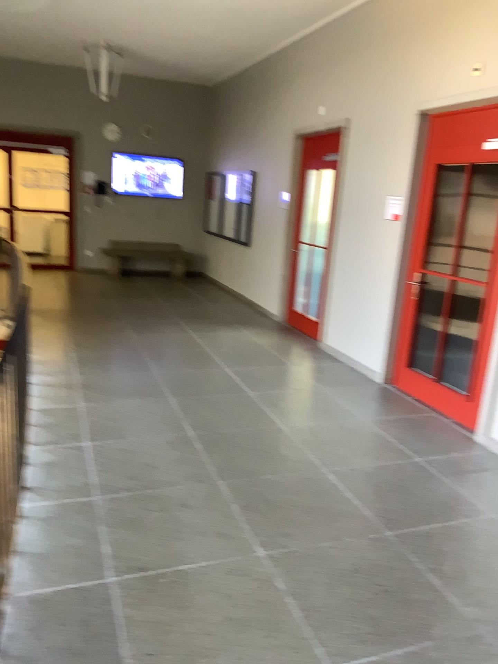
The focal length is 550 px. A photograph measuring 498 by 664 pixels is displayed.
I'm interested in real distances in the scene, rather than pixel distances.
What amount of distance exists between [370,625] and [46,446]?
2151 millimetres

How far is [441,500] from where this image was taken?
10.3ft

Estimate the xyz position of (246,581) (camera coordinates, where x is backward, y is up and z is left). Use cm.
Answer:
(-237, -110, 1)

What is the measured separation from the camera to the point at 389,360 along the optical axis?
16.2ft

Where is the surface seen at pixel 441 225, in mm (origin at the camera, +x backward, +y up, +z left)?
(-4406, 791, -1541)

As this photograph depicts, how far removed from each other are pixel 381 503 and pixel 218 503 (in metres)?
0.92

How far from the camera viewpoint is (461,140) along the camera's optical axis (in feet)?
13.8

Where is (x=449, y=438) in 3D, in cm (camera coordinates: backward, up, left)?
(-399, -82, -145)

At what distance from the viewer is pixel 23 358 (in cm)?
332

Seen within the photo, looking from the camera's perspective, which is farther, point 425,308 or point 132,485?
point 425,308

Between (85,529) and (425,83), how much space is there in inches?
159

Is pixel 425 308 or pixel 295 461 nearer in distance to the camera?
pixel 295 461

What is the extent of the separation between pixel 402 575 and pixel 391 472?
39.3 inches

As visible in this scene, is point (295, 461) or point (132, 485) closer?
point (132, 485)

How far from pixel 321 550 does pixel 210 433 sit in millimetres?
1359

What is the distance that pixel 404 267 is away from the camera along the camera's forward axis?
15.7 feet

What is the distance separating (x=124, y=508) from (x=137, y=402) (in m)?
1.45

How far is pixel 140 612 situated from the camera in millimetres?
2156

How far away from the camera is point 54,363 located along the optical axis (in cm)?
483

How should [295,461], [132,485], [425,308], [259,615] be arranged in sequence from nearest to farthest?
[259,615] → [132,485] → [295,461] → [425,308]

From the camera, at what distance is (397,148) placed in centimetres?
485

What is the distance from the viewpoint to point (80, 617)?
6.91 ft

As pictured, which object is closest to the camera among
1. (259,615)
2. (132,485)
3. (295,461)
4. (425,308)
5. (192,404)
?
(259,615)
